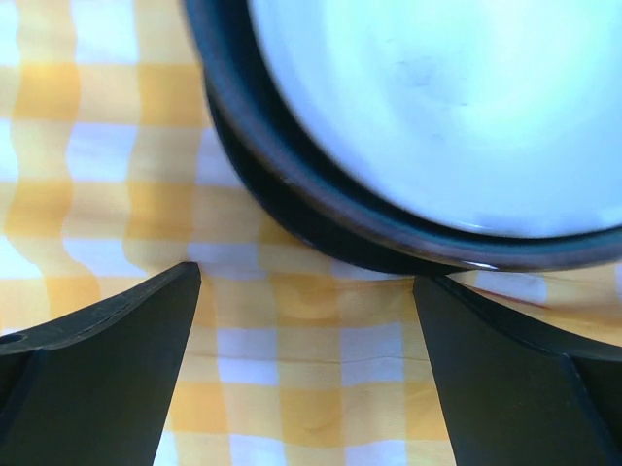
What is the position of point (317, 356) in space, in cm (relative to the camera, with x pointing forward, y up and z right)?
(15.8, -5.2, 0.2)

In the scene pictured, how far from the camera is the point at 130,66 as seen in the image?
5.71 inches

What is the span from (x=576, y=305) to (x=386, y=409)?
0.083 m

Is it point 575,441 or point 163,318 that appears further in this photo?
point 163,318

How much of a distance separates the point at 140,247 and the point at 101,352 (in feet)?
0.259

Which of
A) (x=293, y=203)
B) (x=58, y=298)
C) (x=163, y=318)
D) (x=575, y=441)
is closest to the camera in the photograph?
(x=575, y=441)

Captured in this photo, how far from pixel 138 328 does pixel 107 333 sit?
0.015m

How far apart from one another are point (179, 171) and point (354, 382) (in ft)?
0.364

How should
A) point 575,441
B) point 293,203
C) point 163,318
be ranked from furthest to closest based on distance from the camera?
1. point 293,203
2. point 163,318
3. point 575,441

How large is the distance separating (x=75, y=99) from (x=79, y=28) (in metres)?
0.027

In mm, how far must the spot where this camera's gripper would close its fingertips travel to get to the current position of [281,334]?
27

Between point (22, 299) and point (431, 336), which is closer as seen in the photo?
point (431, 336)

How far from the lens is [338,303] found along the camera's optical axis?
15.2 centimetres

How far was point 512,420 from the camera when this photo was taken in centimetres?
8.0

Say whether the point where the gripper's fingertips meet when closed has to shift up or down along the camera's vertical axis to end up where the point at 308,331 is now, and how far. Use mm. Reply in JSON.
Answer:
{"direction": "down", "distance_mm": 23}

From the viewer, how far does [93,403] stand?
8.0 cm

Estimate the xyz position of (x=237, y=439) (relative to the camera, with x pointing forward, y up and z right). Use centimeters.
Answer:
(16.6, -9.1, -3.3)

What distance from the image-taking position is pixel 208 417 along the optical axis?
0.544ft

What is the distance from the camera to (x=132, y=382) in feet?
0.318

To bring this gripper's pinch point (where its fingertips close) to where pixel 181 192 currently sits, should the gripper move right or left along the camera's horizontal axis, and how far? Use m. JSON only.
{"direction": "left", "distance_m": 0.049}

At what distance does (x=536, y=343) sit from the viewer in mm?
76

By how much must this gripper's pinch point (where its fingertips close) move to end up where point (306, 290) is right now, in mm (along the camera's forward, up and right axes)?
(3, -5, 0)

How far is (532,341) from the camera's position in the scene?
0.256ft

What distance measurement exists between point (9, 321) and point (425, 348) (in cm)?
18.0

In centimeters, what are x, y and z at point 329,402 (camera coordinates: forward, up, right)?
(16.0, -7.2, 0.7)

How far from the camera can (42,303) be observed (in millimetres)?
163
